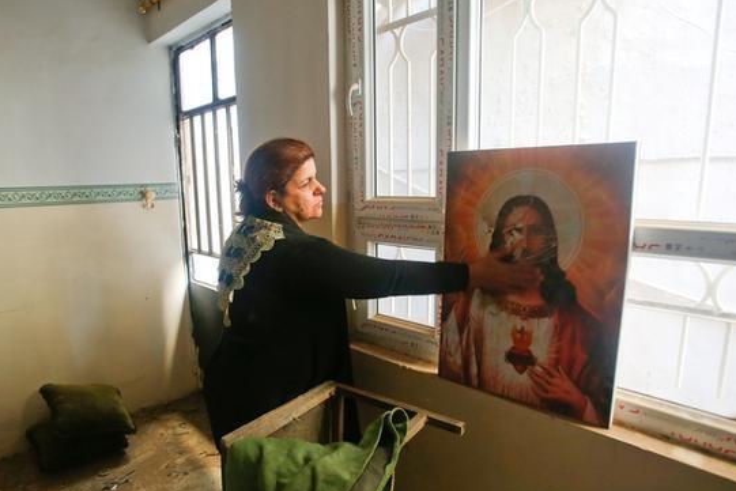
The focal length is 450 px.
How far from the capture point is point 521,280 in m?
1.17

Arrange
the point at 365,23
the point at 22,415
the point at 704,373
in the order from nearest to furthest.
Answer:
the point at 704,373 < the point at 365,23 < the point at 22,415

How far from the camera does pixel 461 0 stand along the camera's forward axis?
129 cm

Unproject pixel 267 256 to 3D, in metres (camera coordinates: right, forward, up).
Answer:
(-0.27, 1.20, -0.03)

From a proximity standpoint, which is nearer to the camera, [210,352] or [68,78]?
[68,78]

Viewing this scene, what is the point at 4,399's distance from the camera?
2.29 m

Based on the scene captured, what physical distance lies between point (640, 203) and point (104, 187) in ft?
8.67

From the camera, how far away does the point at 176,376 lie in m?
2.96

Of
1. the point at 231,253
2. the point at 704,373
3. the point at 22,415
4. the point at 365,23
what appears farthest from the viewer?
the point at 22,415

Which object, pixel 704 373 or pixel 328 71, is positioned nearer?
pixel 704 373

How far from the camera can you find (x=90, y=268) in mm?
2556

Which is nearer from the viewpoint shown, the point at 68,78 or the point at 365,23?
the point at 365,23

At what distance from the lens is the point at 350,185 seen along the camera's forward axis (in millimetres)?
1661

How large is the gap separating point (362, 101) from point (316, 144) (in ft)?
0.76

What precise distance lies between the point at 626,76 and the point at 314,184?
0.82 metres

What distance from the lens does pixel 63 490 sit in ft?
6.79

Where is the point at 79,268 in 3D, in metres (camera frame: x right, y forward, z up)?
(-1.69, 2.51, -0.13)

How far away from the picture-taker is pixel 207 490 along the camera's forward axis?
210 centimetres

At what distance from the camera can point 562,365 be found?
113cm

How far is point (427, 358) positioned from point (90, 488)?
1852 mm

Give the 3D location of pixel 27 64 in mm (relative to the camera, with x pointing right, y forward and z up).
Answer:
(-1780, 2267, 944)

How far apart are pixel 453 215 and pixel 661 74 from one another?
55 centimetres

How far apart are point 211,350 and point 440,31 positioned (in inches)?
92.1
